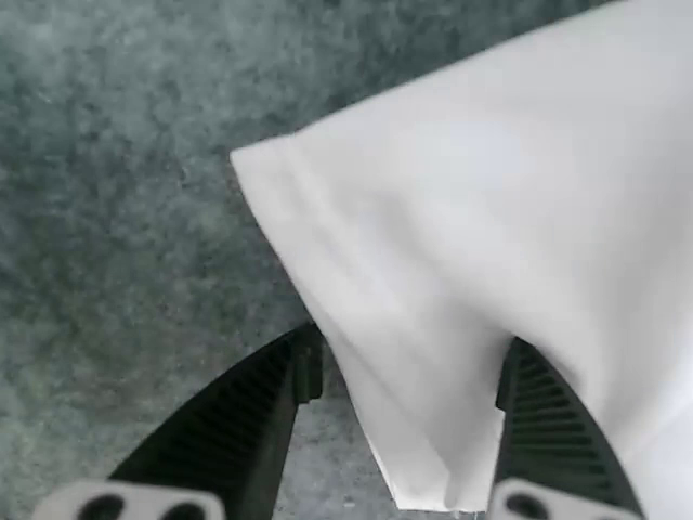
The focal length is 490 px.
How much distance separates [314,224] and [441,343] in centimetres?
4.2

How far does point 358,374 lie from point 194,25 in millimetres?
85

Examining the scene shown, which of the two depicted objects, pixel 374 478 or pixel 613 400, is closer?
pixel 613 400

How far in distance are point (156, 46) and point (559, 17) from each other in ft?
0.237

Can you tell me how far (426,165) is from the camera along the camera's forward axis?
96mm

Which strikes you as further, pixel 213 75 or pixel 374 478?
pixel 374 478

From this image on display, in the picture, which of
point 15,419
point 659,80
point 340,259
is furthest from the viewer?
point 15,419

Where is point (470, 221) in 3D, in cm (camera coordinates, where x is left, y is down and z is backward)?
(-2.4, -0.8, -10.1)

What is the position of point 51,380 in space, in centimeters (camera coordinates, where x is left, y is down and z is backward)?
(8.5, 3.3, -13.6)

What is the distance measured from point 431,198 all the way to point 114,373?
98mm

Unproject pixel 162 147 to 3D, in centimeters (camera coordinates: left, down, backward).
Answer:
(4.0, -2.3, -10.1)

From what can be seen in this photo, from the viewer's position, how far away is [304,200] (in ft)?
0.342

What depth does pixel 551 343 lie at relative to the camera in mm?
114

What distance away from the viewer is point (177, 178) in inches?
4.08

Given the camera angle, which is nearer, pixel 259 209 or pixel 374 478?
pixel 259 209

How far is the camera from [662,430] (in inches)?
4.86

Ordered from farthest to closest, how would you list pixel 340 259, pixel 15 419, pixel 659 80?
pixel 15 419 → pixel 340 259 → pixel 659 80

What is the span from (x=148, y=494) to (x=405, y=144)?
74 millimetres

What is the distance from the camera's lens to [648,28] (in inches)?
3.33

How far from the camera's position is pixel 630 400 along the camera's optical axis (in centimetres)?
11.9

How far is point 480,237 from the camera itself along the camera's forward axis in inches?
4.09

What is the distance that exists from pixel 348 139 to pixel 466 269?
0.039 m

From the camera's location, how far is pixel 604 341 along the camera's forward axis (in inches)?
4.43
